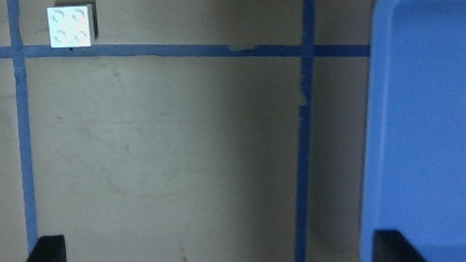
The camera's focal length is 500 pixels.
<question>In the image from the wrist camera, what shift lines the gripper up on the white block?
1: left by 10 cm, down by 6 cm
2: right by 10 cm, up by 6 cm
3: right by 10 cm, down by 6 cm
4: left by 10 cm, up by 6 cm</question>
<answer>4</answer>
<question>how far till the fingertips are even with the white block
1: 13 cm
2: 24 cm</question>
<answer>2</answer>
